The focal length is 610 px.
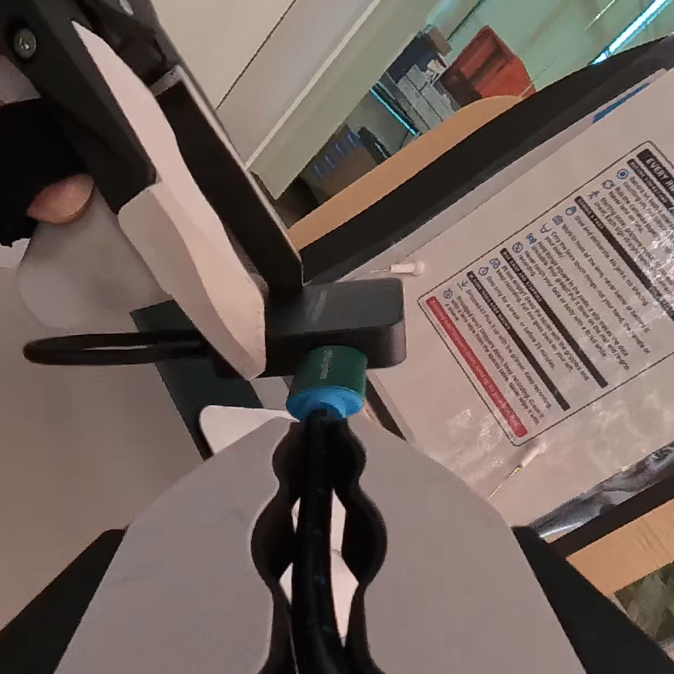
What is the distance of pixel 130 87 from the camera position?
0.170 metres

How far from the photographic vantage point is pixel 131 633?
0.232 ft

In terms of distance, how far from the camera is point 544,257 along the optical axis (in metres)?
0.429

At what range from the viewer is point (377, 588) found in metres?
0.079

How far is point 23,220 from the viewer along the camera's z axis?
167mm

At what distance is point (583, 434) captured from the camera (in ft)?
1.242

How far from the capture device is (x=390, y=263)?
46.1 centimetres

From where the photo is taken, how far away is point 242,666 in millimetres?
66

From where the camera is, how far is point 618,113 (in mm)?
447

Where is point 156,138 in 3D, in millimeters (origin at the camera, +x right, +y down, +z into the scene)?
(-46, -47, 167)
